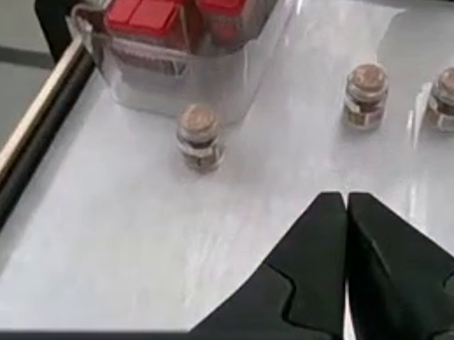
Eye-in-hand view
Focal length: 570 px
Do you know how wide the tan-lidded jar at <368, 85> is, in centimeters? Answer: 4.0
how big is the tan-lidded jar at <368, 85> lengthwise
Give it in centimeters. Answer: 6.6
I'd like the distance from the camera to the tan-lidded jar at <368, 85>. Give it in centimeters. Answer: 53.3
